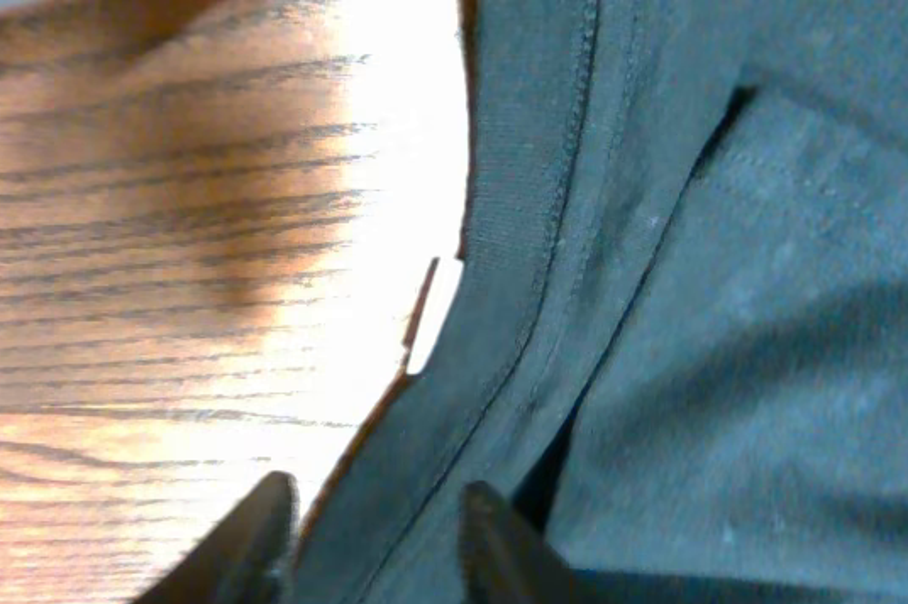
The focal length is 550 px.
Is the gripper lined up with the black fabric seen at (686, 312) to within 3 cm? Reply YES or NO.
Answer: NO.
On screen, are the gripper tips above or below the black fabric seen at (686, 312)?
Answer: Below.
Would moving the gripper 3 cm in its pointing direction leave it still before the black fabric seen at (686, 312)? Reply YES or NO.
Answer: YES.
